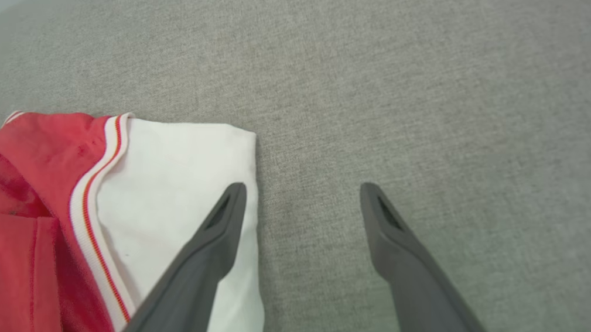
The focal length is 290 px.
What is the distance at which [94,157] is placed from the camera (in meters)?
0.157

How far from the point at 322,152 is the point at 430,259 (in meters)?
0.079

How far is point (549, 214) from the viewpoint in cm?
11.2

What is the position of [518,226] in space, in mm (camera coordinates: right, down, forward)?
(92, 25, 114)

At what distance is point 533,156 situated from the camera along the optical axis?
0.396ft

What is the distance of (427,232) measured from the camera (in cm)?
12.1

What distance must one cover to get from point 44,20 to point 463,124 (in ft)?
1.176

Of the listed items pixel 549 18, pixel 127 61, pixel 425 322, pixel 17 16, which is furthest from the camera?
pixel 17 16

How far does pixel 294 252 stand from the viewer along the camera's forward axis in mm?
131

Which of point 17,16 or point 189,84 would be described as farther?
point 17,16

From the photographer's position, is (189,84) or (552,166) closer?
(552,166)

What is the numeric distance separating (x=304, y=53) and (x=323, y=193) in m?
0.083

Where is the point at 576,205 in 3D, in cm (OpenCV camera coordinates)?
(11.5, 1.6, 11.1)

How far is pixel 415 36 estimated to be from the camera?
0.506ft

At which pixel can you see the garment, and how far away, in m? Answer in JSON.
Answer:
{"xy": [13, 230], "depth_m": 0.124}

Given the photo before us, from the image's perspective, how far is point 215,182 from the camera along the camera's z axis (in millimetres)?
142

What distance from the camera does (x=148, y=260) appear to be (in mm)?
133

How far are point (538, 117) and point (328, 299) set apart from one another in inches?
4.91
